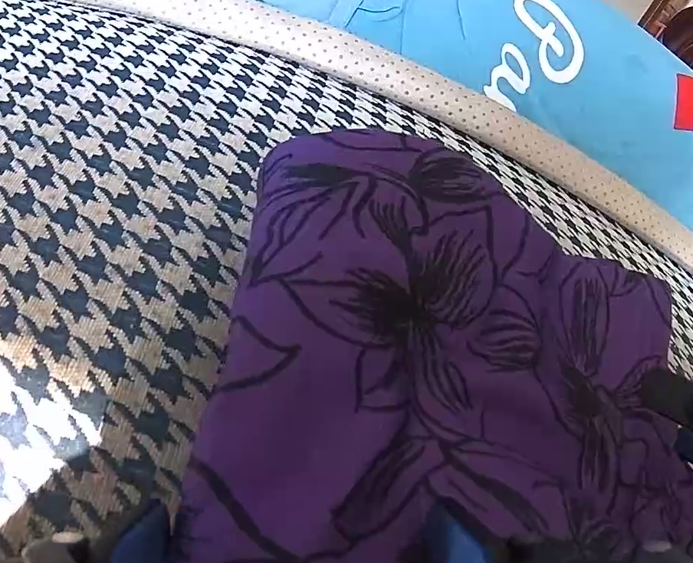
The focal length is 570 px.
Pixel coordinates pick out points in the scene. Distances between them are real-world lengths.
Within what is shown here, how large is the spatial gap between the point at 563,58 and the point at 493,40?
72 mm

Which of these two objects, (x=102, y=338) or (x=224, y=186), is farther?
(x=224, y=186)

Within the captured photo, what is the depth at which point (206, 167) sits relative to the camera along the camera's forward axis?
1.074 ft

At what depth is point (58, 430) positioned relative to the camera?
19.0cm

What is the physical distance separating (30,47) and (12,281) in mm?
234

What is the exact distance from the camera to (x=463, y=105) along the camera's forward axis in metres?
0.506

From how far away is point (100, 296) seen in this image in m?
0.240

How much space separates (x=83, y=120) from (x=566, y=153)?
0.427 metres

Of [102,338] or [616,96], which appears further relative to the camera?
[616,96]

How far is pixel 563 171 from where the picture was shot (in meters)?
0.527

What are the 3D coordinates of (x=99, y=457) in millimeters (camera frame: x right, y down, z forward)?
(-91, 63, 191)

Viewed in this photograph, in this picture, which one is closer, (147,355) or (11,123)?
(147,355)

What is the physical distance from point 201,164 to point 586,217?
1.184 feet

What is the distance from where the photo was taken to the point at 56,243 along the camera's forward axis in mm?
249

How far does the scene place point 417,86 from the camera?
0.497 metres

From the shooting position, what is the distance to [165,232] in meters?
0.281

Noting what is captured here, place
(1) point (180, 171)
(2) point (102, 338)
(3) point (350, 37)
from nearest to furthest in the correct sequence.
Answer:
1. (2) point (102, 338)
2. (1) point (180, 171)
3. (3) point (350, 37)

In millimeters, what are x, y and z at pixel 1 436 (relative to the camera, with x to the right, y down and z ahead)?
(-127, 53, 178)

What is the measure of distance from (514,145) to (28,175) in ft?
1.357

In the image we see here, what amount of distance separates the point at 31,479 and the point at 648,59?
61.3 cm

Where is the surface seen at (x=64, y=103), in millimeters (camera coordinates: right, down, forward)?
(-175, -120, 323)

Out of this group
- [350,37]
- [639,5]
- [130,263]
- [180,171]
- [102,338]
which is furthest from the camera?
[639,5]

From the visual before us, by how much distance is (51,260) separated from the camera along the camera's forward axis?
242 mm
